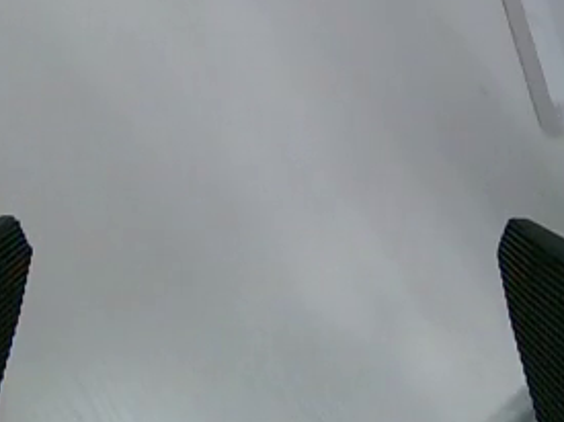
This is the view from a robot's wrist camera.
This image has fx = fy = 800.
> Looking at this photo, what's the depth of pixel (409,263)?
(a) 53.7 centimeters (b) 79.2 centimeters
a
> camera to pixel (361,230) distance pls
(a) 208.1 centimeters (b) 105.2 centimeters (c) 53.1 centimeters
c
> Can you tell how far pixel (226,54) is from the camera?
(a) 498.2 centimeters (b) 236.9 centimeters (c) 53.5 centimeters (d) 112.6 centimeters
c
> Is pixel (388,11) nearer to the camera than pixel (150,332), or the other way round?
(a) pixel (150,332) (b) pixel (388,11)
a
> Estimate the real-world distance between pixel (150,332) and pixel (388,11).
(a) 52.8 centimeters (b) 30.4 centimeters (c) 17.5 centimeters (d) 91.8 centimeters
b
